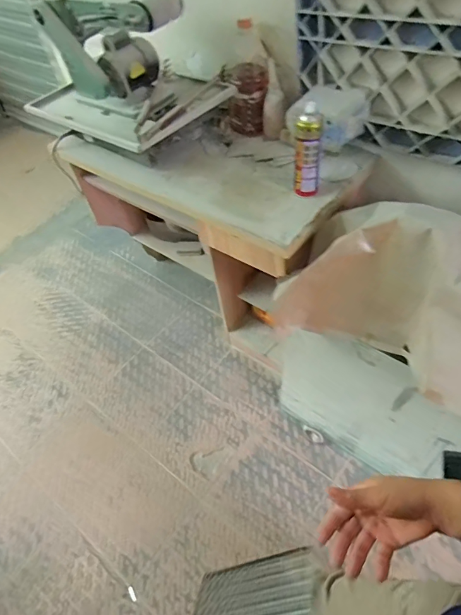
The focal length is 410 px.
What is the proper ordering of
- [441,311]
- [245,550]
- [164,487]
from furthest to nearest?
[164,487] → [245,550] → [441,311]

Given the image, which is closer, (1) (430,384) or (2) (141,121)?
(1) (430,384)

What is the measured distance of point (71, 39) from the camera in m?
1.157

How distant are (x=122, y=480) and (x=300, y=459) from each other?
60.7 centimetres

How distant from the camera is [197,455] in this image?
1414mm

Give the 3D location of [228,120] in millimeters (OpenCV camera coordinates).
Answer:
(-4, -587, 1338)

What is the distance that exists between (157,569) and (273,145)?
130.0cm

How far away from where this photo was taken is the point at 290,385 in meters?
1.340

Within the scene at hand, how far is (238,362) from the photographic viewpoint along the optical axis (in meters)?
1.610

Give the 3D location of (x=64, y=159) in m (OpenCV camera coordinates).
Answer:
(-0.559, -0.495, 1.443)

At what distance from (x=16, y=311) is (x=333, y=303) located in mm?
1532

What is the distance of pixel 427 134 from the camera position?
101.0 centimetres

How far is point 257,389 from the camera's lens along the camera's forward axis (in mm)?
1541

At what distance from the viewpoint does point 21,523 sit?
1.348 metres

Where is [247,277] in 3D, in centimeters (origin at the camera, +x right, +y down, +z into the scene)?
(5.8, -10.0, 142.6)

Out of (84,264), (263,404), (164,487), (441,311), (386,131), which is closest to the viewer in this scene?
(441,311)

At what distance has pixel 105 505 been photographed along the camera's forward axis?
4.391 ft

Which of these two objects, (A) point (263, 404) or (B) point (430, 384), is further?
(A) point (263, 404)

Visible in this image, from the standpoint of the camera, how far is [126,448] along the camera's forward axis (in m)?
1.466

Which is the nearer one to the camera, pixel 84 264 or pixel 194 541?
pixel 194 541

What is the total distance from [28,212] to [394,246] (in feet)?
7.322

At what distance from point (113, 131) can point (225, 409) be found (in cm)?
96.9

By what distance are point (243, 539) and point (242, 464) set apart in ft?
0.741
